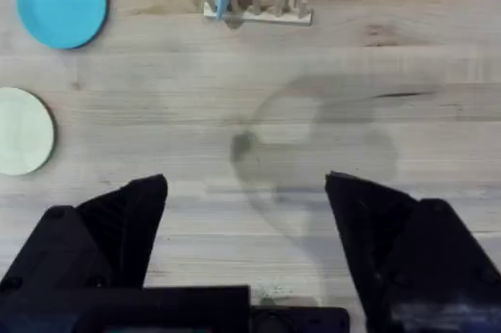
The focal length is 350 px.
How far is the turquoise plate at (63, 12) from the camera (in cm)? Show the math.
Actual size ≈ 10.8 cm
Edges: (21, 18), (104, 18)
Size in the image = 104 − 21 = 83 px
Depth = focal length × actual size ÷ size in the image = 350 × 10.8 ÷ 83 = 45.5 cm
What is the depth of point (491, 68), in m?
0.413
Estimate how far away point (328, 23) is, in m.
0.420
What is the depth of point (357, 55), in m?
0.422
